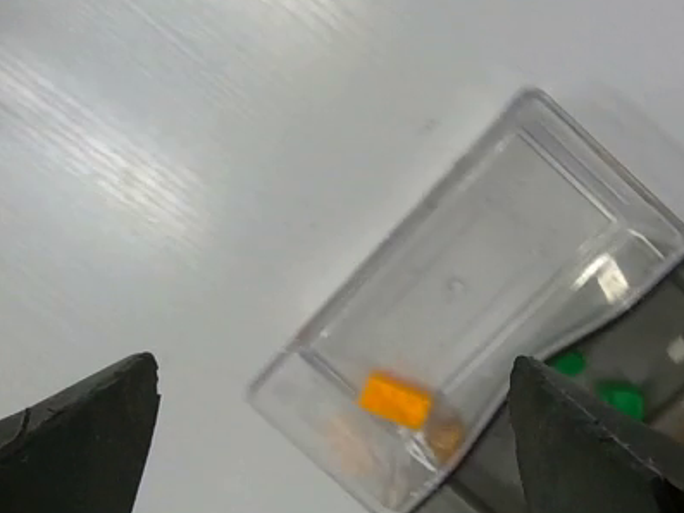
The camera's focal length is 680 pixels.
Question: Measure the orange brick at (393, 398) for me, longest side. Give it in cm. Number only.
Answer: 3.3

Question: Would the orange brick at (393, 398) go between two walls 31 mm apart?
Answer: Yes.

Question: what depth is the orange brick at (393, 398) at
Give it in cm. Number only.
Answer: 31.6

